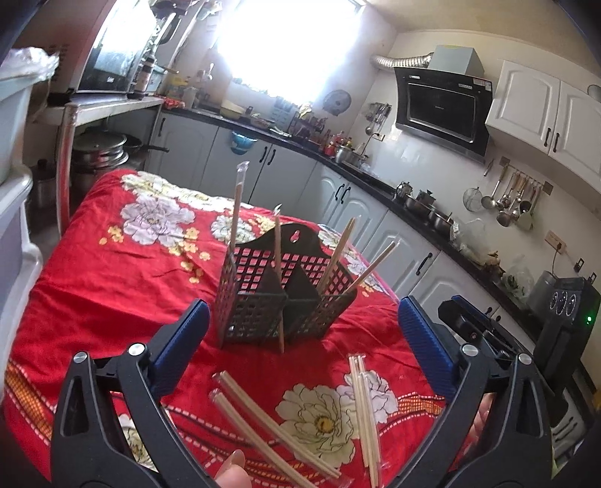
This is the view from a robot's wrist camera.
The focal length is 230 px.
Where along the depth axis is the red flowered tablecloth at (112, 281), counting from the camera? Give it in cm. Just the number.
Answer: 24.9
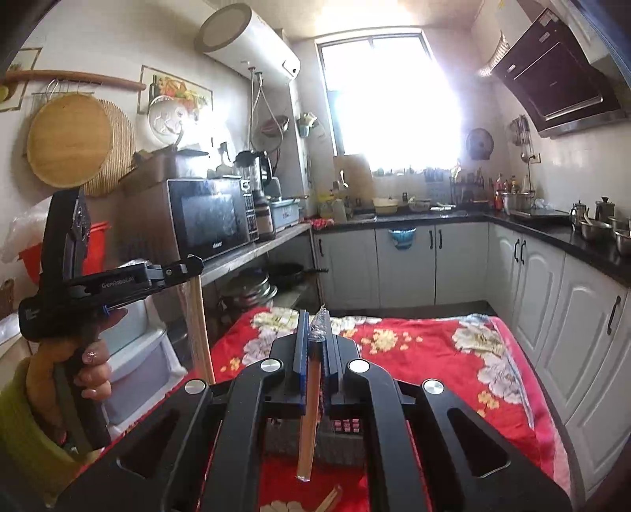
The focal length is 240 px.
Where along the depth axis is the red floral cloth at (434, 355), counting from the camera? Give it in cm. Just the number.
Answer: 46.2
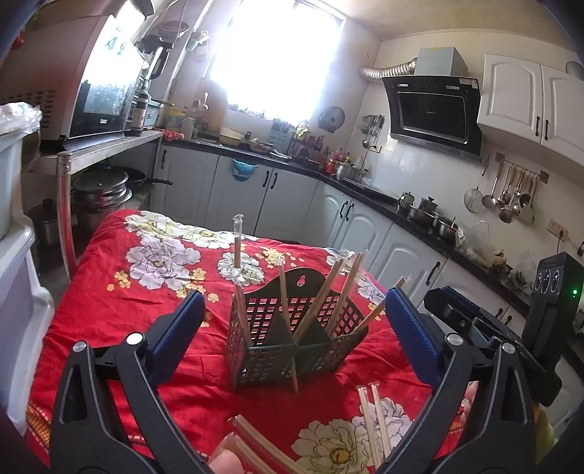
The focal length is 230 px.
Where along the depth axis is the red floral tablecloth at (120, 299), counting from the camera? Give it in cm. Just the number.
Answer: 28.8
